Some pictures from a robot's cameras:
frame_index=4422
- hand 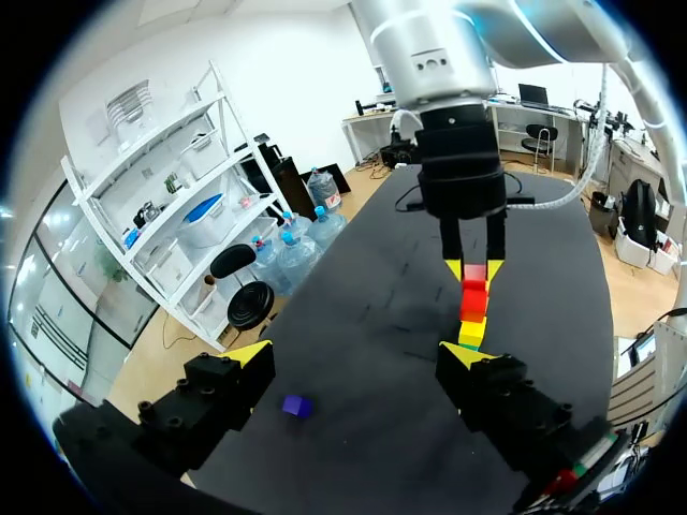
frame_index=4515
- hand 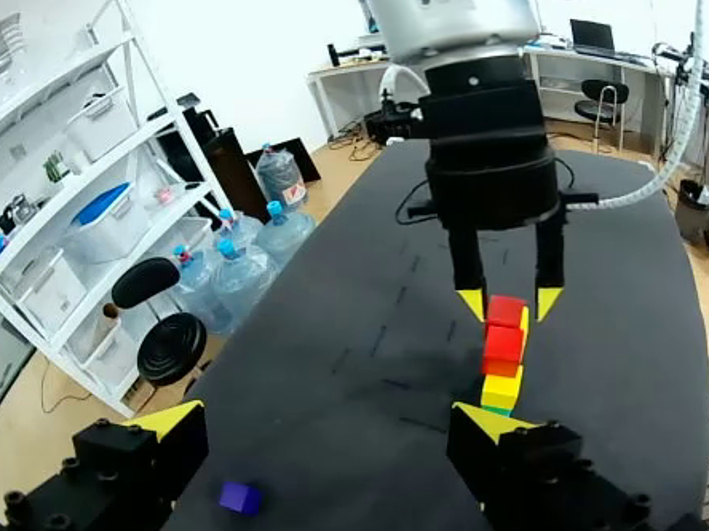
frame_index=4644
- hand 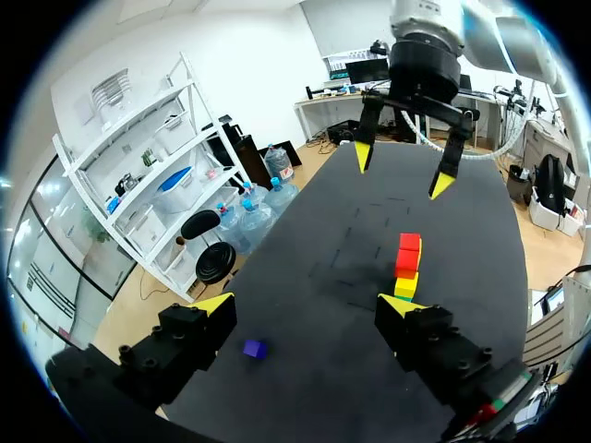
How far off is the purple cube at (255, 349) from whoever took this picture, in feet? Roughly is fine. 1 foot.
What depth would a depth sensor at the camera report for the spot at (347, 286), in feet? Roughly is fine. 1 foot.
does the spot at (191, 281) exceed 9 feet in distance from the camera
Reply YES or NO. NO.
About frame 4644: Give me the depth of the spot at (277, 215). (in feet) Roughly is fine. 5 feet.
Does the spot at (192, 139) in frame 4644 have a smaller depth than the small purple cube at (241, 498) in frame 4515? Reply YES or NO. NO.
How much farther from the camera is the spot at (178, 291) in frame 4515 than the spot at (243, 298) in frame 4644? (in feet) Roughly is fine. 3 feet.
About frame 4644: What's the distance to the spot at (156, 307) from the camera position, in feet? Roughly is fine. 5 feet.
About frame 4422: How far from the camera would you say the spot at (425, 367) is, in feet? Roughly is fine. 1 foot.
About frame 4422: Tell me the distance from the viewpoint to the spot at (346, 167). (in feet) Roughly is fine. 9 feet.
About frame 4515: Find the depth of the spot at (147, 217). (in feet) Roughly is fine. 4 feet.
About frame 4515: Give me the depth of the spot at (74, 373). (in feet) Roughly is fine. 3 feet.
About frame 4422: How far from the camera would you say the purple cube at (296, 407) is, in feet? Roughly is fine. 1 foot.
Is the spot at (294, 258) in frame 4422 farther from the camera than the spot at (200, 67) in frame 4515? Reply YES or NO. NO.
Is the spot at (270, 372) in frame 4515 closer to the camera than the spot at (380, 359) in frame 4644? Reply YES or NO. NO.
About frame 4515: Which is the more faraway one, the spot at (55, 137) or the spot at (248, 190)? The spot at (248, 190).
